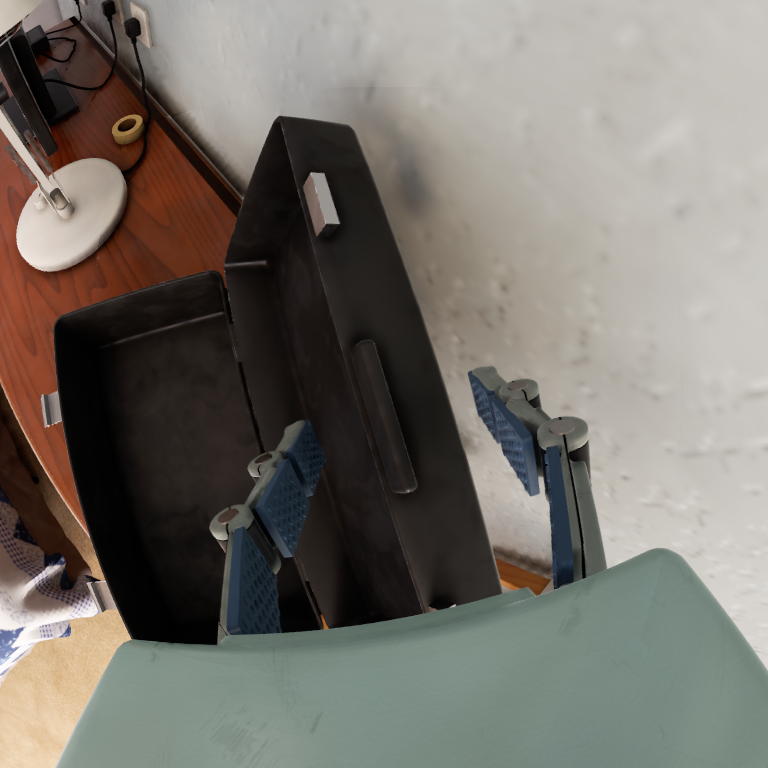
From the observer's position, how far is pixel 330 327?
0.954 feet

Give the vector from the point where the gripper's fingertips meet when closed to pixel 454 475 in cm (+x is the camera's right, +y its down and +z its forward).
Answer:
(3.1, 2.4, 1.8)

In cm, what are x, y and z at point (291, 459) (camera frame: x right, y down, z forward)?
(-4.0, 3.2, 15.6)

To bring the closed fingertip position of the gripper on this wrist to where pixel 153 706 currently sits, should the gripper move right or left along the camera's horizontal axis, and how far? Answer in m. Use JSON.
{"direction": "left", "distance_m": 0.037}

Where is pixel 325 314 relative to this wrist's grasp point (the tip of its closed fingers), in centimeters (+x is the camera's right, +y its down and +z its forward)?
(-5.1, -7.7, 12.5)

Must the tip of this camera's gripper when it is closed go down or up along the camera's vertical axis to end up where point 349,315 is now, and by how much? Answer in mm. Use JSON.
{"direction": "up", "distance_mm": 55}

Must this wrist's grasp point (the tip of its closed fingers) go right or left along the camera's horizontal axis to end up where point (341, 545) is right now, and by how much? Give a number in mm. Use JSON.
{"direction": "left", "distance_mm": 47}

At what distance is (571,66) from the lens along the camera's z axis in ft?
0.414

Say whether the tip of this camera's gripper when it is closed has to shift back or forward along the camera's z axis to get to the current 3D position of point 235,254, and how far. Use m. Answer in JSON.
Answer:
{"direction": "forward", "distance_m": 0.174}

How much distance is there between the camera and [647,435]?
256mm

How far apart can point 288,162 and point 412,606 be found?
36.0 centimetres

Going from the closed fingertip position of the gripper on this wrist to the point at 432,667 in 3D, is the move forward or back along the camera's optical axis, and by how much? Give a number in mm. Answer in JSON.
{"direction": "back", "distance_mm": 134}

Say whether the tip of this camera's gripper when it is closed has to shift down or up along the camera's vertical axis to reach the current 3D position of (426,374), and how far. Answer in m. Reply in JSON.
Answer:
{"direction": "up", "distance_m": 0.027}

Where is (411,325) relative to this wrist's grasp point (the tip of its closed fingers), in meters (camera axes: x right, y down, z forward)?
(0.009, -0.053, 0.026)

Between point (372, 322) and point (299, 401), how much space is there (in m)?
0.205

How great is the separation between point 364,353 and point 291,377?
8.74 inches

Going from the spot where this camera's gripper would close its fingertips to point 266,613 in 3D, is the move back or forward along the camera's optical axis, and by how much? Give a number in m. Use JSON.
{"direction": "back", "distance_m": 0.082}

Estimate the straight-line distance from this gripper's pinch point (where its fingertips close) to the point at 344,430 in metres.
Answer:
0.143

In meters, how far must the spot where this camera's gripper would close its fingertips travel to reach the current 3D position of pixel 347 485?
0.174

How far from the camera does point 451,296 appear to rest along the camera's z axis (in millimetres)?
348
